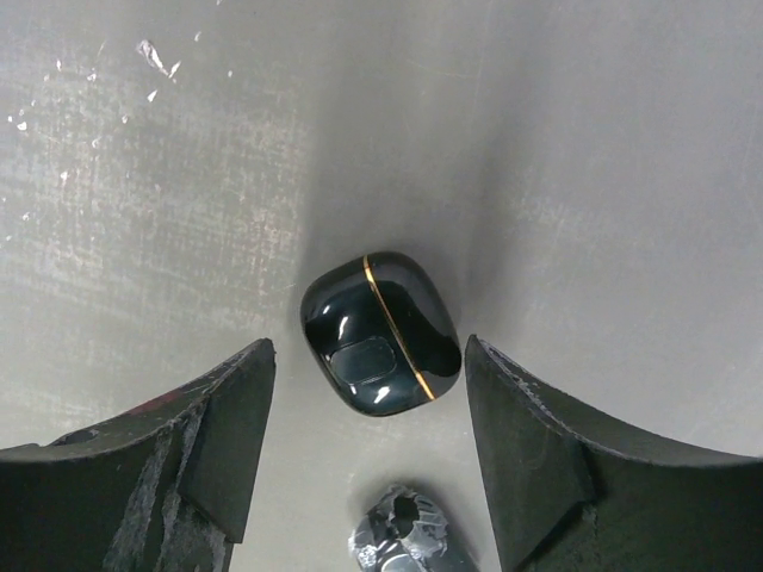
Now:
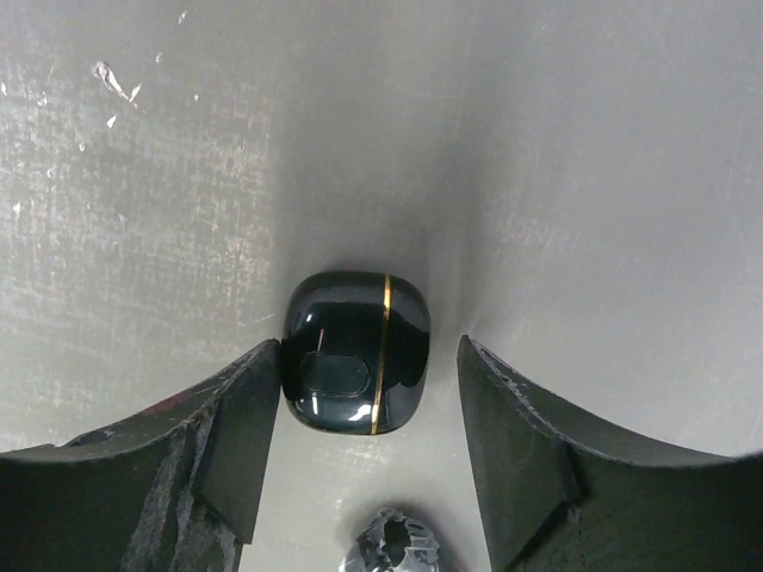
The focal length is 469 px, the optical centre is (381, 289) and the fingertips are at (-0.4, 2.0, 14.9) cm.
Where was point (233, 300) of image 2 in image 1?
[256, 269]
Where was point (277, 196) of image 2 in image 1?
[301, 169]
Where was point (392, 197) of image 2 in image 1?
[411, 173]
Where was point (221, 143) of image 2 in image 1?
[251, 118]
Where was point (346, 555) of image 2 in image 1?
[356, 528]
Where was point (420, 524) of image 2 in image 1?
[429, 502]
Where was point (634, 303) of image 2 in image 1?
[648, 285]
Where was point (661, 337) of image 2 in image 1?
[675, 321]
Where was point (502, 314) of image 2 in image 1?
[517, 291]
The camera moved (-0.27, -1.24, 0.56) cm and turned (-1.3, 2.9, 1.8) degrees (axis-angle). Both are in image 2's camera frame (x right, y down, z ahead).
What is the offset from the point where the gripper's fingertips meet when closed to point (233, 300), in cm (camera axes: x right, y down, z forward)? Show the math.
Same point in image 1: (256, 269)
Lens distortion: small
With the camera's turn undone = (256, 269) rotated by (1.3, -2.9, -1.8) degrees = (229, 262)
Disparity in y = 262 - 300 = -38 px
Pixels from centre = 262 - 289 = -27 px
Depth = (focal length * move down - pixels from centre * move ahead) / disparity = (469 * (-1.24) - (-27) * 0.56) / (-38) = (-581.56 - (-15.12)) / (-38) = -566.44 / (-38) = 14.9 cm
Right of the camera = (x - centre x) * depth / focal length = (233 - 381) * 14.9 / 469 = -4.7 cm
Down from the camera = (y - centre y) * depth / focal length = (300 - 289) * 14.9 / 469 = 0.3 cm
Offset = (right, down, depth) - fingertips = (-4.7, 0.3, 14.9) - (-0.4, 2.0, 14.9) = (-4.3, -1.7, 0.0) cm
If I closed now, would that point be between the fingertips? maybe
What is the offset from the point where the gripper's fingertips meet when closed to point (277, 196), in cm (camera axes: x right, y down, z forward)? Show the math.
Same point in image 1: (301, 169)
Lens distortion: small
With the camera's turn undone = (301, 169) rotated by (1.3, -2.9, -1.8) degrees = (272, 159)
Disparity in y = 159 - 196 = -37 px
Pixels from centre = 159 - 289 = -130 px
Depth = (focal length * move down - pixels from centre * move ahead) / disparity = (469 * (-1.24) - (-130) * 0.56) / (-37) = (-581.56 - (-72.8)) / (-37) = -508.76 / (-37) = 13.8 cm
Right of the camera = (x - centre x) * depth / focal length = (277 - 381) * 13.8 / 469 = -3.1 cm
Down from the camera = (y - centre y) * depth / focal length = (196 - 289) * 13.8 / 469 = -2.7 cm
Offset = (right, down, depth) - fingertips = (-3.1, -2.7, 13.8) - (-0.4, 2.0, 14.9) = (-2.7, -4.7, -1.1) cm
If I closed now, would that point be between the fingertips? no
